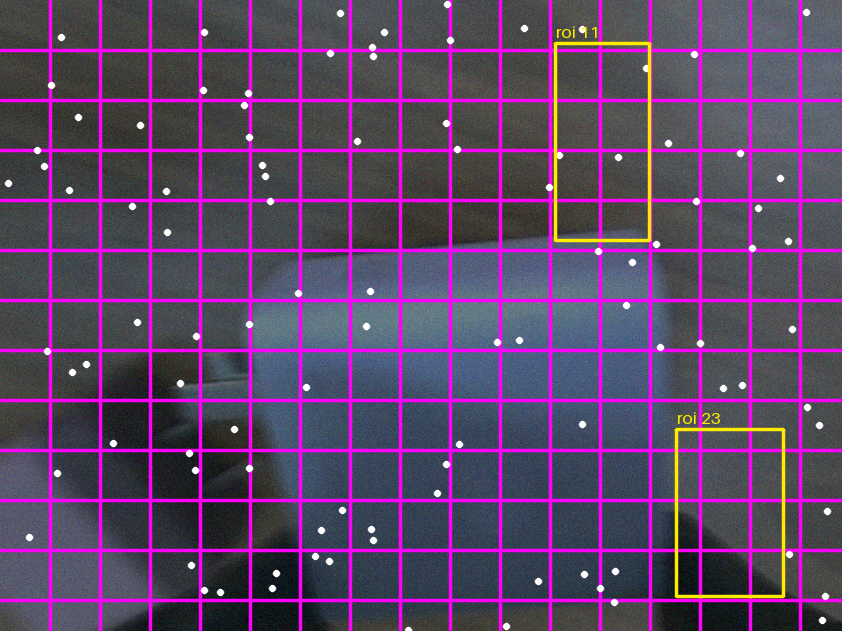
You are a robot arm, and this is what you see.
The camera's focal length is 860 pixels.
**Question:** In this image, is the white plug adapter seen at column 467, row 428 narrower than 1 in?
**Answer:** nope

